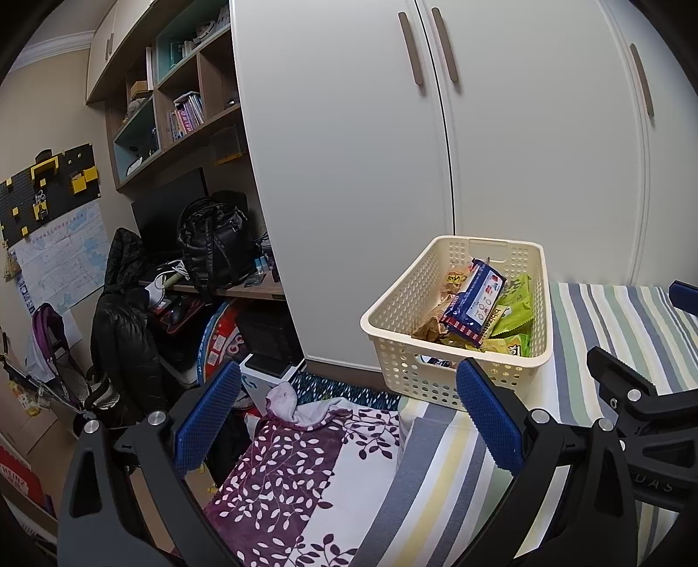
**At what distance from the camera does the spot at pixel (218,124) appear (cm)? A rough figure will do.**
81 cm.

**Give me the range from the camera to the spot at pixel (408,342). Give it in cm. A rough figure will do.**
23 cm.

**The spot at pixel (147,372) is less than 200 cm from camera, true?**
Yes.

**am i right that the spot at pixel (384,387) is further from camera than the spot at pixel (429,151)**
Yes.

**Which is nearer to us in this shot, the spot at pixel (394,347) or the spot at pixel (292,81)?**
The spot at pixel (394,347).

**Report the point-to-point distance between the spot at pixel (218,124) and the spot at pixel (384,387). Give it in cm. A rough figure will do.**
111 cm.

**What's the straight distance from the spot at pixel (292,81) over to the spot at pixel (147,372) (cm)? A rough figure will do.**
100 cm.

